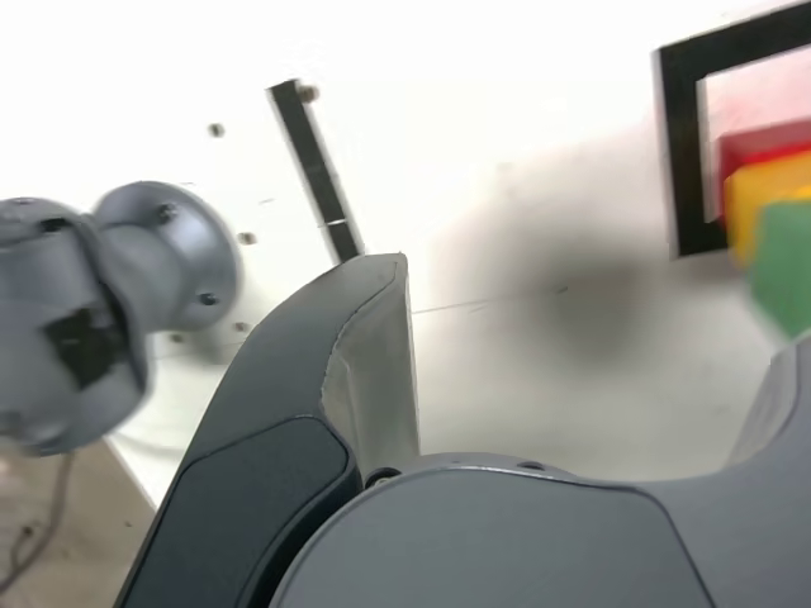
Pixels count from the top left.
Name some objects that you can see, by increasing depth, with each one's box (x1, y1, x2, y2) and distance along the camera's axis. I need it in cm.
- yellow block: [725, 152, 811, 266]; 19.2 cm
- red block: [716, 118, 811, 219]; 22.3 cm

